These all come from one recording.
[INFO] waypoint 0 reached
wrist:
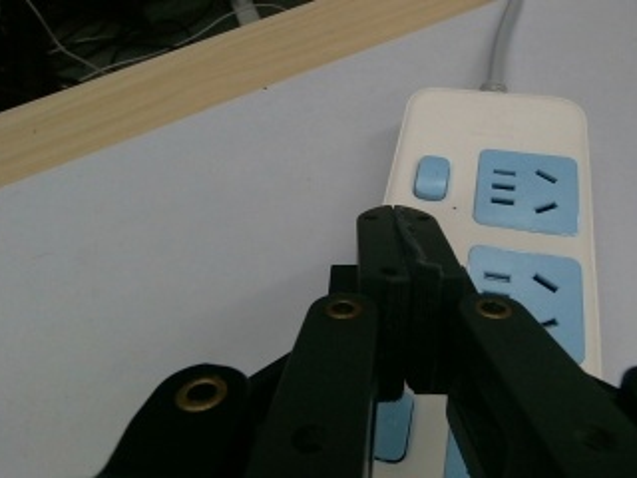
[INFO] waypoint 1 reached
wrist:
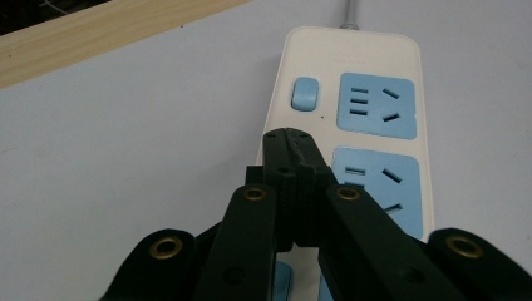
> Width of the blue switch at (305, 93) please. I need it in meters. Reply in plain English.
To grasp the blue switch at (305, 93), the gripper must open about 0.011 m.
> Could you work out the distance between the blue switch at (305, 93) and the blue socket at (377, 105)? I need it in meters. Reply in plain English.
The Euclidean distance from the blue switch at (305, 93) to the blue socket at (377, 105) measures 0.033 m.
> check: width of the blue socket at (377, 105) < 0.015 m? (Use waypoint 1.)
No.
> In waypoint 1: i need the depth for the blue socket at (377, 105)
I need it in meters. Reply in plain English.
Seen from the camera, the blue socket at (377, 105) lies at a depth of 0.125 m.
